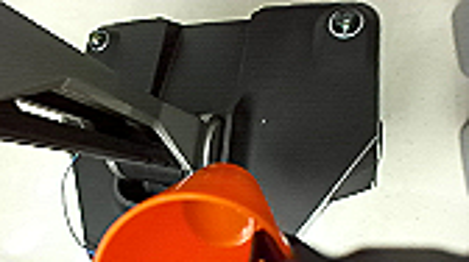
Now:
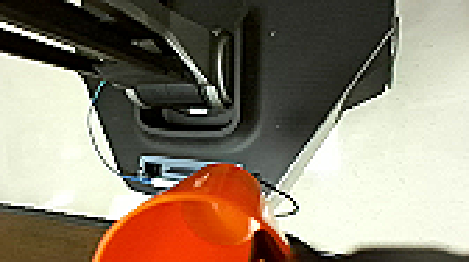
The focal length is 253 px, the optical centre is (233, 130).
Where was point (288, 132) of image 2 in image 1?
hidden
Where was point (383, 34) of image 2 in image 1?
[369, 139]
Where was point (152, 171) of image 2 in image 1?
hidden
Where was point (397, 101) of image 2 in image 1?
[383, 192]
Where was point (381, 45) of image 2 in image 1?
[366, 149]
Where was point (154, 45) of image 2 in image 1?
[143, 132]
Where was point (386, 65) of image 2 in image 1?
[372, 166]
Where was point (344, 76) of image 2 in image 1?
[331, 175]
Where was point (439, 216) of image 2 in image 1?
out of view
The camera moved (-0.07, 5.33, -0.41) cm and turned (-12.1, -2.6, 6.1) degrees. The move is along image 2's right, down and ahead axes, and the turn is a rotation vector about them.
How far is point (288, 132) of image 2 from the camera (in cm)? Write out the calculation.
Same point in image 1: hidden, so can't triangulate
Depth by eye ≈ 40.0 cm
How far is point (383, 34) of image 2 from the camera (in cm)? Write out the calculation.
Same point in image 1: (369, 139)
Lens distortion: small
With the camera's turn undone = (369, 139) rotated by (12.1, 2.6, -6.1) degrees = (385, 69)
Parallax in y = 69 - 34 = 35 px
Pixels from centre = 69 - 130 = -61 px
Depth = (focal length · move down - pixels from centre · move ahead) / parallax = (253 · 5.33 - (-61) · (-0.41)) / 35 = (1348.49 - 25.01) / 35 = 1323.48 / 35 = 37.8 cm
